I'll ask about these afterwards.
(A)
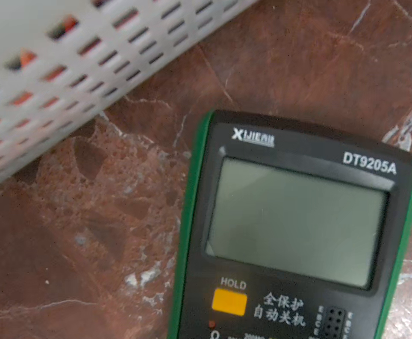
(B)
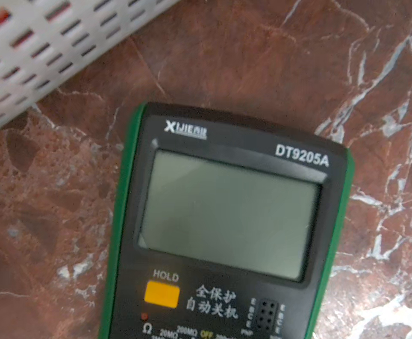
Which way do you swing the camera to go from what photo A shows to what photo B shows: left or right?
Right
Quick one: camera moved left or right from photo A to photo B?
Right
